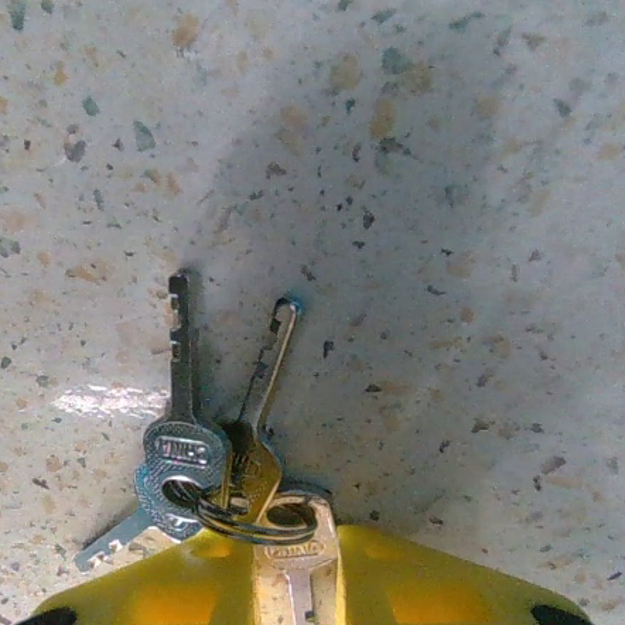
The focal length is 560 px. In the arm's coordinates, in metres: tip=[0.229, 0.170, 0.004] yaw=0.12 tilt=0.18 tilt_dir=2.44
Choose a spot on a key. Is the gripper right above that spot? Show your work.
Key: pixel (297, 562)
Going straight down, the gripper lands at: (300, 550)
Gap right in the picture ≈ 0.000 m
Gap up in the picture ≈ -0.002 m
Picture right, in the arm's axes = (cos(yaw), sin(yaw)) = (cos(0.12), sin(0.12)) = (0.993, 0.120)
Picture up, in the arm's axes = (-sin(yaw), cos(yaw)) = (-0.120, 0.993)
Move = gap right × picture right + gap up × picture up = 0.000 × (0.993, 0.120) + (-0.002) × (-0.120, 0.993) = (0.000, -0.002) m
Target = tip + move = (0.229, 0.170) + (0.000, -0.002) = (0.229, 0.168) m
Distance to move = √(0.000² + (-0.002)²) = 0.002 m
Lined up (within 0.02 m)? 0.002 < 0.02, so yes
